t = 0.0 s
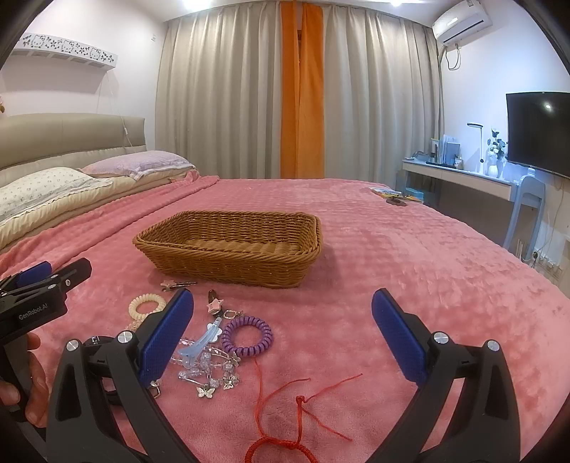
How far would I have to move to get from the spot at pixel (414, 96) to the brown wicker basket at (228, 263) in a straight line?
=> approximately 252.0 centimetres
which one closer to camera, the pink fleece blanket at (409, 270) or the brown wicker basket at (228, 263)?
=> the brown wicker basket
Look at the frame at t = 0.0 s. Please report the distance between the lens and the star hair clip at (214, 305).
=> approximately 23.7 centimetres
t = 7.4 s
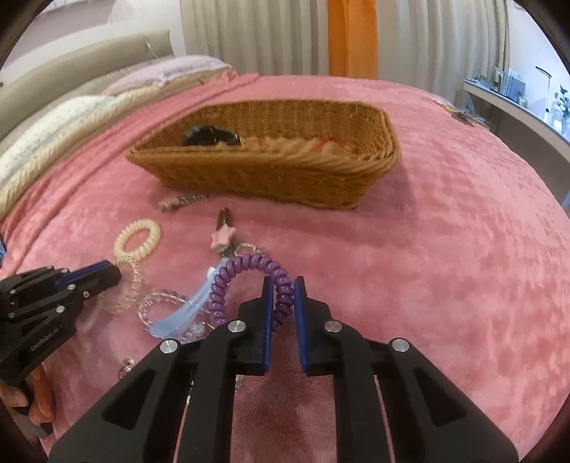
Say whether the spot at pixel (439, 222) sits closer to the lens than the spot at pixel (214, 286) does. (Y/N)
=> N
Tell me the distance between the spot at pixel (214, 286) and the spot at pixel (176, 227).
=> approximately 9.1 centimetres
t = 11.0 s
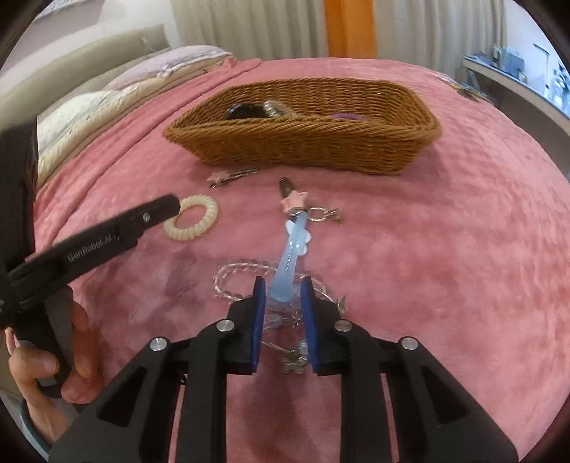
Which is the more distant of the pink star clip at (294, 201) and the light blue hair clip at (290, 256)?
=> the pink star clip
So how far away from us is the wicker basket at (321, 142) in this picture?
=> approximately 17.5 centimetres
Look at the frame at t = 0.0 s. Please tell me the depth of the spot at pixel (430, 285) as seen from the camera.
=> approximately 27.4 centimetres
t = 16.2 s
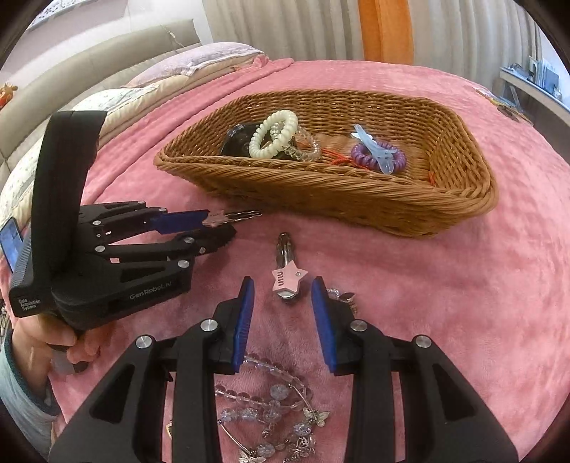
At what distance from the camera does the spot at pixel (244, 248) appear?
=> approximately 16.5 centimetres
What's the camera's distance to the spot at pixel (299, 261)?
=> approximately 14.8 centimetres
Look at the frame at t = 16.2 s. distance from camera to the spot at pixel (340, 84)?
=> approximately 46.7 centimetres
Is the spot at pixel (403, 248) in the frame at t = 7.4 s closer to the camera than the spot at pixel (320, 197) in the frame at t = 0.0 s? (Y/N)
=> Y
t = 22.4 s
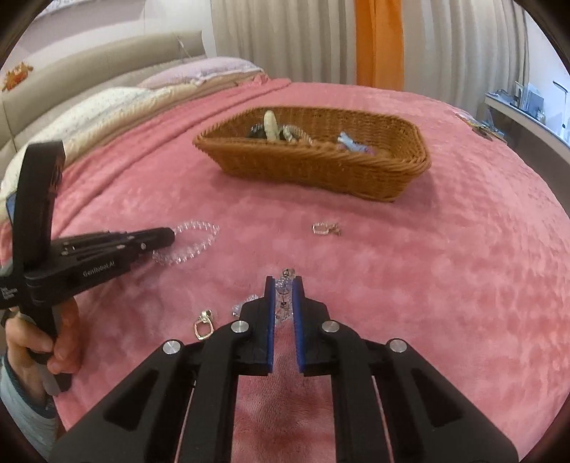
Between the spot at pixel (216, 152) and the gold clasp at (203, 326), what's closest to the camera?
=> the gold clasp at (203, 326)
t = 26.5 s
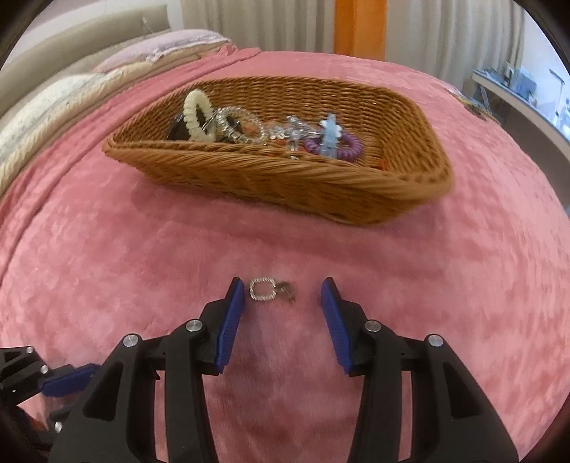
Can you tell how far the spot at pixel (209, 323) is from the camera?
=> approximately 8.0 centimetres
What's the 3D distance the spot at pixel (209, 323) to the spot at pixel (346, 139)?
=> approximately 18.5 centimetres
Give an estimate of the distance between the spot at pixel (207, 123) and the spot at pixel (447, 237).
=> approximately 22.0 centimetres
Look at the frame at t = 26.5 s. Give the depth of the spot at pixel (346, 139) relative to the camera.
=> approximately 18.6 centimetres
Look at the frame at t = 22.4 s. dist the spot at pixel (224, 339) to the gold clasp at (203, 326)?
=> approximately 8.0 centimetres
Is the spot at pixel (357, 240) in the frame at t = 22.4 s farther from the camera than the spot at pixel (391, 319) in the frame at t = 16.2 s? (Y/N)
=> Y
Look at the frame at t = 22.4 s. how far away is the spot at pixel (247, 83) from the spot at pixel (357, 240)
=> approximately 123.7 centimetres
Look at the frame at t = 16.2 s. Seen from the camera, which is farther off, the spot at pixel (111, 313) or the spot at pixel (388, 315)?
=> the spot at pixel (388, 315)
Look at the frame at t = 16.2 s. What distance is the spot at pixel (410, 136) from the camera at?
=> approximately 20.5 centimetres
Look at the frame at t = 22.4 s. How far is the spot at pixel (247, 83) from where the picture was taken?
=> approximately 103.9 centimetres
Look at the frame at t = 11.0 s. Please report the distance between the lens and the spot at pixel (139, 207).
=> approximately 12.5 centimetres
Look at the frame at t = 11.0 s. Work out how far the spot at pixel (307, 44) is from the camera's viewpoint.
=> approximately 132.8 centimetres
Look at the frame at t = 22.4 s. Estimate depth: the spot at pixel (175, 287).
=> approximately 16.2 centimetres
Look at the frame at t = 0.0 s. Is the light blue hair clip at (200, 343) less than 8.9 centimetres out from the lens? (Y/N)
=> N
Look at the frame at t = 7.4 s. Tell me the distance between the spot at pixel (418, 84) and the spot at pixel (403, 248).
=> approximately 202.7 centimetres
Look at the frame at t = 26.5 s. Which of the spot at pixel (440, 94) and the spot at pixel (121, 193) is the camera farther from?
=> the spot at pixel (440, 94)
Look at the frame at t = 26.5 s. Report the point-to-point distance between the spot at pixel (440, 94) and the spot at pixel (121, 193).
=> approximately 86.4 centimetres
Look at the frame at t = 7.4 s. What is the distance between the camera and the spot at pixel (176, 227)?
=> approximately 18.6 centimetres
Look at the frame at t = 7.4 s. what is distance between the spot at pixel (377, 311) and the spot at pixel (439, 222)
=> approximately 11.5 centimetres
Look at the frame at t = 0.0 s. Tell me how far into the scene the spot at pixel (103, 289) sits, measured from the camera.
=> approximately 24.8 centimetres
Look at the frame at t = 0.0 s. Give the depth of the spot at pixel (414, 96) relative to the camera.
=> approximately 169.7 centimetres
